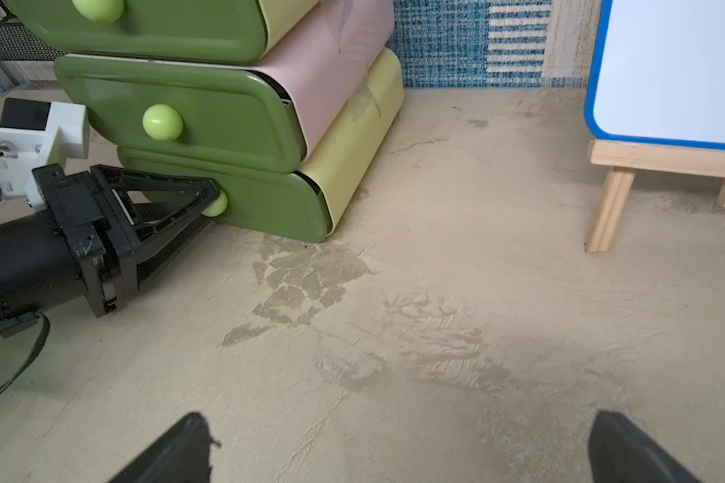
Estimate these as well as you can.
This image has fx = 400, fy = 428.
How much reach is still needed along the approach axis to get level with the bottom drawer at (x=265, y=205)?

23.4 cm

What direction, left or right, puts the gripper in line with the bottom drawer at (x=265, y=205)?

Left

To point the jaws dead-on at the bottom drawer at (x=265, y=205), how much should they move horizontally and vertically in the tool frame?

11.7 cm to the left, 5.5 cm down

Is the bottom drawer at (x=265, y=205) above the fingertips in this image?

Yes

